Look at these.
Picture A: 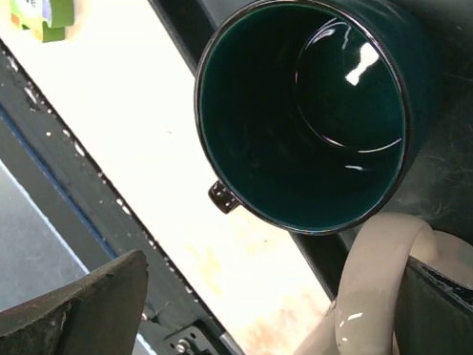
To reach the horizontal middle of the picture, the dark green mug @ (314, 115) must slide left.
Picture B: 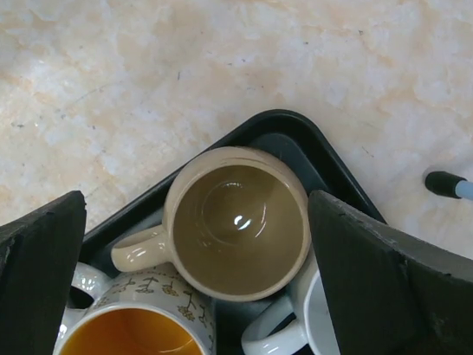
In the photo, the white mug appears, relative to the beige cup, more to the right.
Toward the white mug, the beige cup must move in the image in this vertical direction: down.
